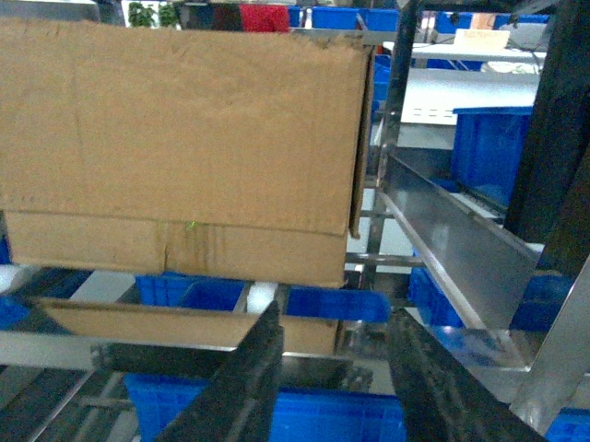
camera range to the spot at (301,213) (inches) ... 11.9
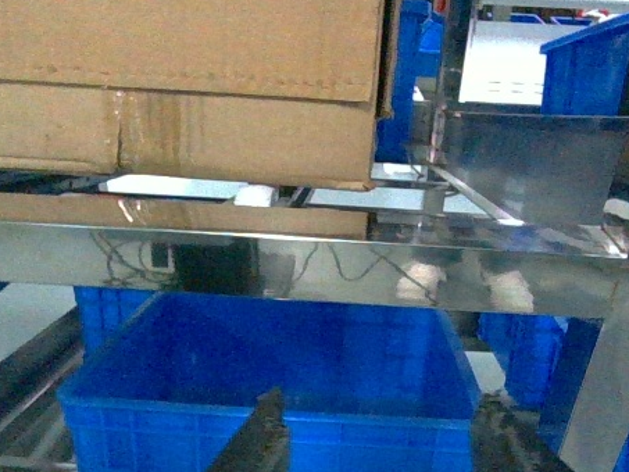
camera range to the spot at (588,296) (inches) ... 11.2
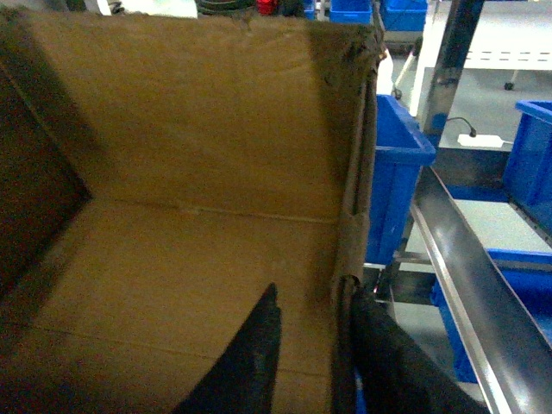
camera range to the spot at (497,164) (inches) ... 28.8
